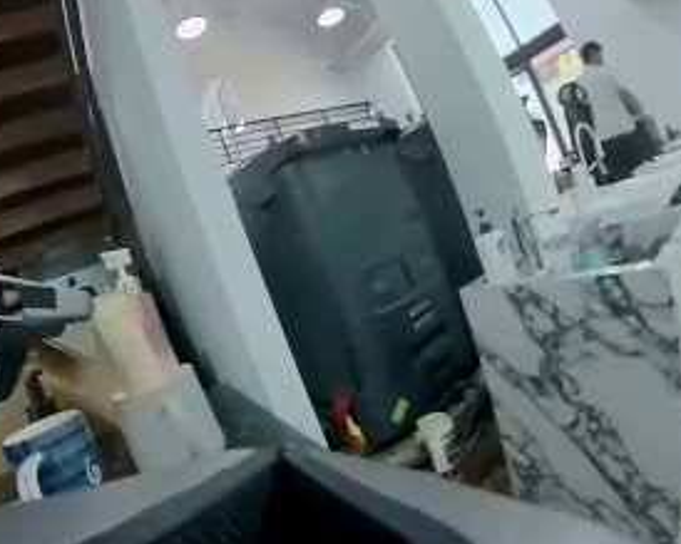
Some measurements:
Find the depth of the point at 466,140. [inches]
45.1 inches

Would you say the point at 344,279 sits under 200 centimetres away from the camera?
yep

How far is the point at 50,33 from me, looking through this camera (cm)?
118.0 centimetres

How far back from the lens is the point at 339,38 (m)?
5.274 metres

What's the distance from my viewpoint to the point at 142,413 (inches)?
10.9 inches

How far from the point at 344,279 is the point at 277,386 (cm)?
34.2 centimetres

